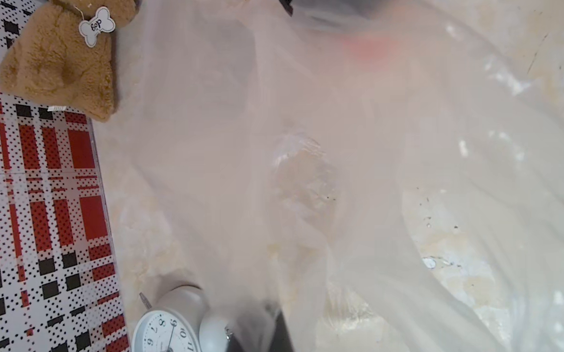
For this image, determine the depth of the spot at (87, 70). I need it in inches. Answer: 16.7
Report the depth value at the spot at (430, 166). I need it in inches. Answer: 12.9
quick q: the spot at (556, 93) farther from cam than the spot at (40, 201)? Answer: No
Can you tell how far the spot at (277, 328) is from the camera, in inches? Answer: 3.4
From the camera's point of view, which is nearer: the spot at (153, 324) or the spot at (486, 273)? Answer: spot at (486, 273)
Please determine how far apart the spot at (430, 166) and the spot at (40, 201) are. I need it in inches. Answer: 20.6
